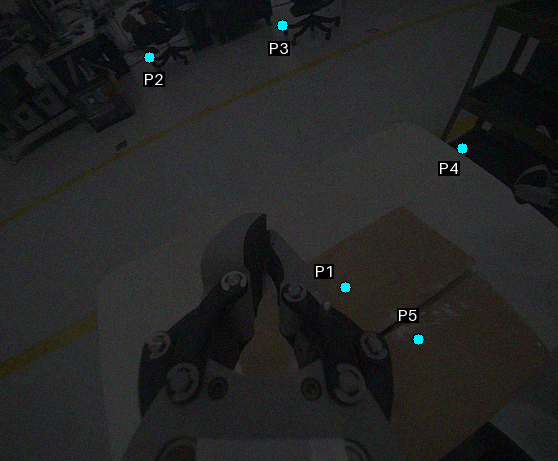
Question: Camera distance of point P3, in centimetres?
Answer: Somewhere near 289.5 cm.

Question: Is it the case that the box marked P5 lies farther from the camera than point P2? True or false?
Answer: false

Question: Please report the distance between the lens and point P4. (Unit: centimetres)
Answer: 121.1 cm, roughly.

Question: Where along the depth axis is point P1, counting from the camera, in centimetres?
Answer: Maybe 28.7 cm.

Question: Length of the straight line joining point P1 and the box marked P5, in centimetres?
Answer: 9.6 cm

